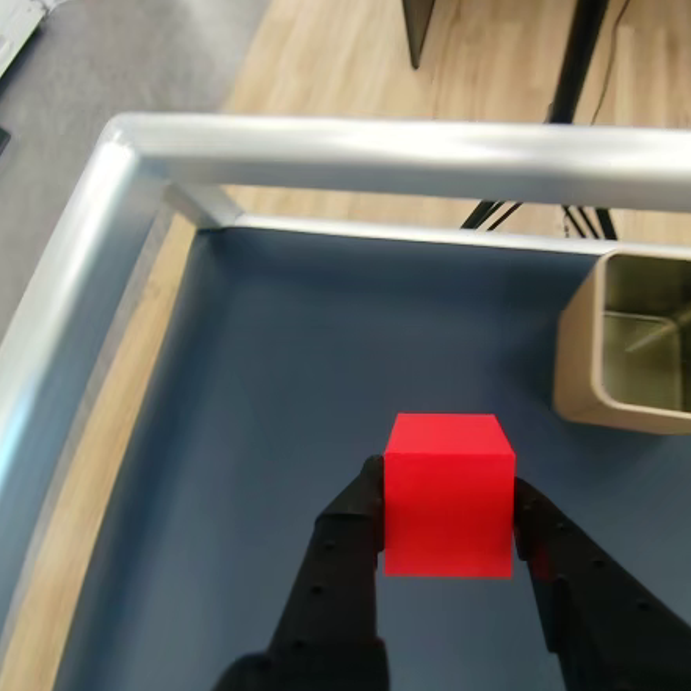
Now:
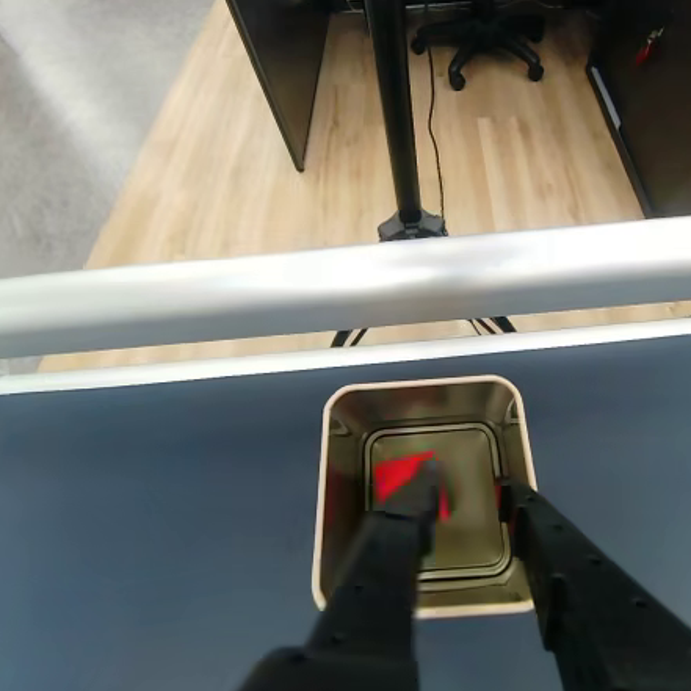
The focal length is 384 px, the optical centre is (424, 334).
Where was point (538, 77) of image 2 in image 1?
out of view
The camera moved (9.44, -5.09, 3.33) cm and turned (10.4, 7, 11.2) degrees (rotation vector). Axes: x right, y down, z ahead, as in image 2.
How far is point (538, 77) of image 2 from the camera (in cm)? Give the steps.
Same point in image 1: out of view, so can't triangulate
Estimated depth ≈ 164.0 cm
